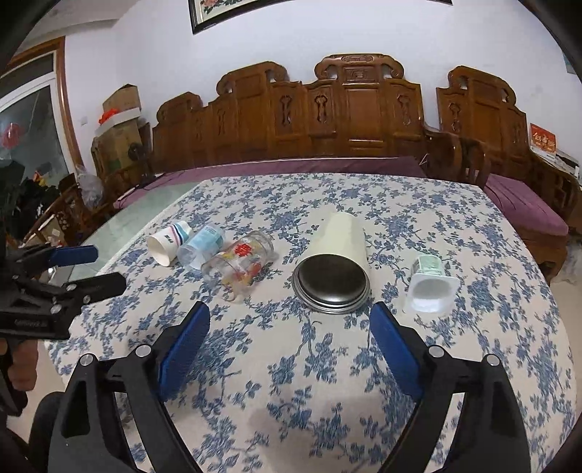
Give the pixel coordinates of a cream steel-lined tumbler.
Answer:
(335,263)

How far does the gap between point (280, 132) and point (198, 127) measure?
68.7 centimetres

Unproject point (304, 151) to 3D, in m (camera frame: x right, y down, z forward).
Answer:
(0.090, -0.565, 1.263)

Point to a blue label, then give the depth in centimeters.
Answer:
(200, 246), 35.1 centimeters

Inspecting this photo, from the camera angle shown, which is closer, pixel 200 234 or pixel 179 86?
pixel 200 234

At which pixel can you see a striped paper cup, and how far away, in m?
(168,242), 0.379 m

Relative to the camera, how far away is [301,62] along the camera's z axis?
103.7 centimetres

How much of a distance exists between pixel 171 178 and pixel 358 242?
1.599 metres

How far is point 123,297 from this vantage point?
338mm

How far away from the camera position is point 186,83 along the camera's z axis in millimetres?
1292

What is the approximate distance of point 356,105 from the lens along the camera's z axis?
105.3 centimetres

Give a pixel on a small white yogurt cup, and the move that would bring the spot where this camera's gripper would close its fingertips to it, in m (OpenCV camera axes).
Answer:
(431, 285), offset (0.163, 0.010, 0.090)

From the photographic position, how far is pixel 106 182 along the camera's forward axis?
4.255 feet

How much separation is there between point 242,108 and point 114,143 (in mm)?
1176

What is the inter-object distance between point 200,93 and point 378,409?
1.915 m

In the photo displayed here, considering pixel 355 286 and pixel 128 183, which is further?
pixel 128 183

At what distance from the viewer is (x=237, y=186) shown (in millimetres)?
688

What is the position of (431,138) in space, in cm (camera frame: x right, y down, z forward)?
(65.5, -49.6, 79.7)

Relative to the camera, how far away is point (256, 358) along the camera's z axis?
0.232 meters

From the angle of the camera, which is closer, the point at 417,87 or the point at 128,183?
the point at 417,87

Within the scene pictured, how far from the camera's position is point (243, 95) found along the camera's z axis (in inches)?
48.42
